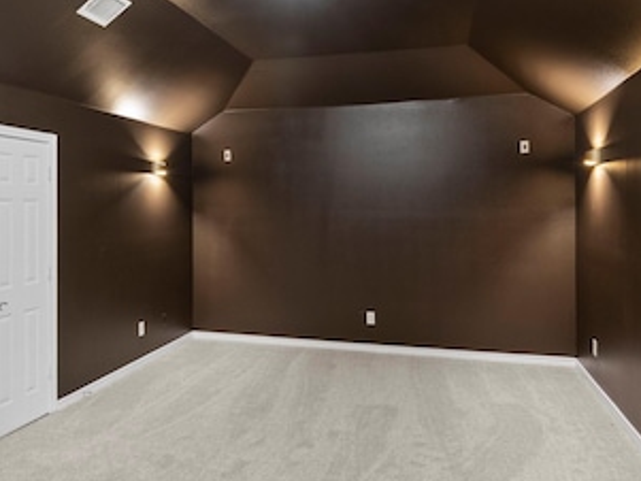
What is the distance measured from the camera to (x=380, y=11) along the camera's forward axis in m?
3.90

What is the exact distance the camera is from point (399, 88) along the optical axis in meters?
5.33

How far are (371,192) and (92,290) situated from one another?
9.69 feet

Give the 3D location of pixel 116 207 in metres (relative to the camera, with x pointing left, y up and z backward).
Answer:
(1.91, 0.32, -4.77)

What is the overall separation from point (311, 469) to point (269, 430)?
24.1 inches

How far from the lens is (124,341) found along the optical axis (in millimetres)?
4910

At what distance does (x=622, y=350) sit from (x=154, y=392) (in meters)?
3.58

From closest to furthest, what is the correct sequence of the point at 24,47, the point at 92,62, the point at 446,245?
the point at 24,47
the point at 92,62
the point at 446,245

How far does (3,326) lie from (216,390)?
1.75 meters

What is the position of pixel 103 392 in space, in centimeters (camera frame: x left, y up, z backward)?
(186, -127, -443)

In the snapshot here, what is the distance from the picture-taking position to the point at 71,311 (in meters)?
4.23

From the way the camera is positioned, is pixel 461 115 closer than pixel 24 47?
No

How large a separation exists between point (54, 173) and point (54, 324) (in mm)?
1183

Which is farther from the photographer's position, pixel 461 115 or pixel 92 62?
pixel 461 115

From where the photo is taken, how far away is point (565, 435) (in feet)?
12.3

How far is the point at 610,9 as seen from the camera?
116 inches

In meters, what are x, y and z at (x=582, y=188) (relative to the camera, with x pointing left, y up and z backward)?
(-2.34, 0.49, -4.96)

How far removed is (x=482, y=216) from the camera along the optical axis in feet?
17.9

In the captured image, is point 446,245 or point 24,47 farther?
point 446,245

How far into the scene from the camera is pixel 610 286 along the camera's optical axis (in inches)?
163

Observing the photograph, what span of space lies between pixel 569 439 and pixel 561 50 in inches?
104

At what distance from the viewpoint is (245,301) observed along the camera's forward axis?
19.9ft

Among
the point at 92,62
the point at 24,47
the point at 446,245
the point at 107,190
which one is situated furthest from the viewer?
the point at 446,245
